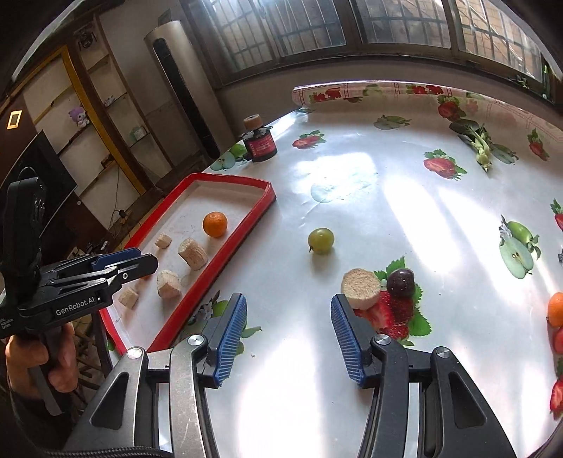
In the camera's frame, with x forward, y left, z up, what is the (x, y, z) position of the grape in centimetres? 21.7, -3.4, 0.2
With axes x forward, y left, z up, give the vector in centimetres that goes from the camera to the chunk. 16.1, -5.8, -4.0
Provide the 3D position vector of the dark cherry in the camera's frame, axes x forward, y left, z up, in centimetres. 16.0, -9.4, -3.3
